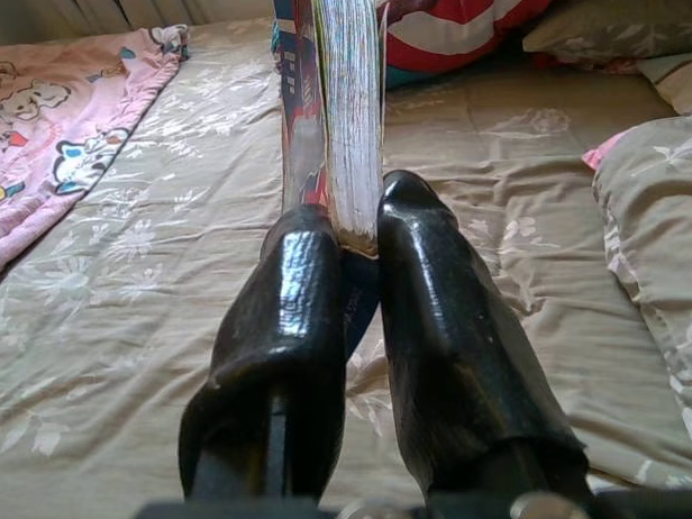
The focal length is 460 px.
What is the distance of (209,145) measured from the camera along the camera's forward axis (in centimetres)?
85.9

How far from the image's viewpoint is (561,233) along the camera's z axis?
570 mm

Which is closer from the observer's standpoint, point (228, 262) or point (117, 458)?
point (117, 458)

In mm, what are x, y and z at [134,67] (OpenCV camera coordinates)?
(-536, -484, 1117)

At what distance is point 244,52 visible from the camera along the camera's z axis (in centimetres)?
116.4

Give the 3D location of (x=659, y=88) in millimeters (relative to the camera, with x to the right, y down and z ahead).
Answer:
(503, -275, 709)

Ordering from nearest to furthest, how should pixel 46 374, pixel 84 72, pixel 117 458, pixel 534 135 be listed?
pixel 117 458, pixel 46 374, pixel 534 135, pixel 84 72

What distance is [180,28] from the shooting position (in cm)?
115.3

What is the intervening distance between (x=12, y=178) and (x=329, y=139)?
3.219 feet

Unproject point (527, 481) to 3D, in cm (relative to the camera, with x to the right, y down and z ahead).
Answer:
(2.5, 3.1, 6.2)

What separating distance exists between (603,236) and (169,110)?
88.4cm

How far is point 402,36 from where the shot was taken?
0.781 metres

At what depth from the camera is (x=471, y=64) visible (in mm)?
885

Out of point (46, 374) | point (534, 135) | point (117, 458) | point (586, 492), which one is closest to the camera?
point (586, 492)

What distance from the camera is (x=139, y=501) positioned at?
1.342ft

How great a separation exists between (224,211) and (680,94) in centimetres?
72.5

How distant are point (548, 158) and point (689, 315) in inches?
13.60

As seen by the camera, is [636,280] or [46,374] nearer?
[636,280]

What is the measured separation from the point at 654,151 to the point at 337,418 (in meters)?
0.564

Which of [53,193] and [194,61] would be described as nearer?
[53,193]

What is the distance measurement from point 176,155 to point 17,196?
280mm

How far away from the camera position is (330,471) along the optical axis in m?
0.082

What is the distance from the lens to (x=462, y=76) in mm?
866
